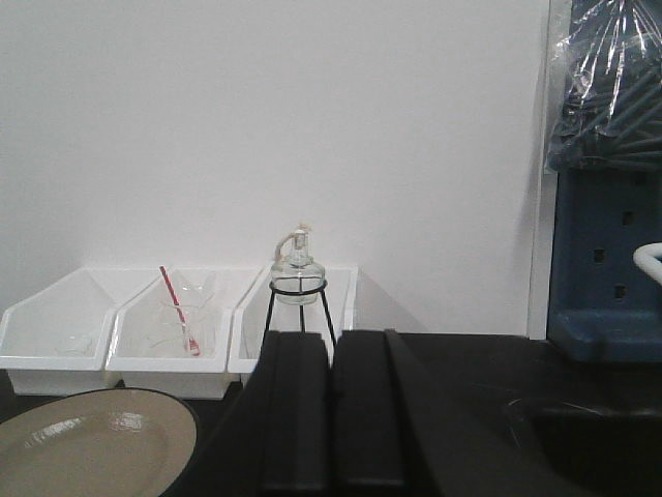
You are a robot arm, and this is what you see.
the surface at (291, 191) vs the surface at (488, 413) depth delta:
18 centimetres.
the surface at (29, 218) depth from viewpoint:
86 centimetres.
distance from camera to the surface at (456, 127):
77 centimetres.
viewer distance to the surface at (419, 215):
80 centimetres.
measured depth of the surface at (522, 243):
80 centimetres.
the surface at (523, 280) camera range:
81 centimetres.
